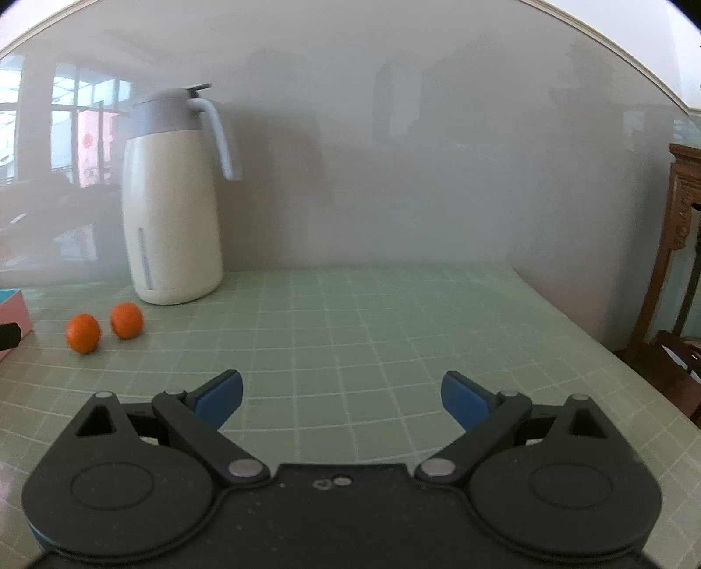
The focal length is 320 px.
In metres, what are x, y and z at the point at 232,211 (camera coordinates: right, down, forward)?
(-0.167, -0.131, 0.462)

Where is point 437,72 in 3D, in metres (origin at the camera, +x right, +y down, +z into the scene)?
(0.148, -0.352, 0.406)

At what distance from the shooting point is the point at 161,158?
30.9 centimetres

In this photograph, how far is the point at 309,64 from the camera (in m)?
0.387

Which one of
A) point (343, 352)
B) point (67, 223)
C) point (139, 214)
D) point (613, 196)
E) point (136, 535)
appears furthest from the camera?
point (613, 196)

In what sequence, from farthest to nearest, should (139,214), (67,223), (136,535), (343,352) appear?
(67,223) > (139,214) > (343,352) > (136,535)

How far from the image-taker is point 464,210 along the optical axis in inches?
19.78

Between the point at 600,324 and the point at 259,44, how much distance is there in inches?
37.35

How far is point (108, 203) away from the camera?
42.5cm

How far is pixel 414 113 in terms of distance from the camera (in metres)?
0.432

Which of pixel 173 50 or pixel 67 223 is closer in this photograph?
pixel 173 50

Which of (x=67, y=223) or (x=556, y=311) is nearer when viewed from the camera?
(x=556, y=311)

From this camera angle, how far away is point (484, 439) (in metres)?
0.065

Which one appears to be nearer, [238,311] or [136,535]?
[136,535]

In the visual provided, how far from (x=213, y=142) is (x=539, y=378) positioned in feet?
1.576

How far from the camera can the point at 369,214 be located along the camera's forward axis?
48.9 cm

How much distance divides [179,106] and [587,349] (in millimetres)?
544

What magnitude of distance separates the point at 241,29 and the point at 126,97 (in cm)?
21.0

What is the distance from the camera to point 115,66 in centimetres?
33.1

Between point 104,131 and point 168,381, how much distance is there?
17.28 inches

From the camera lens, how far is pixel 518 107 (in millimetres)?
435

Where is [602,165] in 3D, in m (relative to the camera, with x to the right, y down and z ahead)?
(0.548, -0.281, 0.487)

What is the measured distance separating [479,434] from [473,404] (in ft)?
0.113
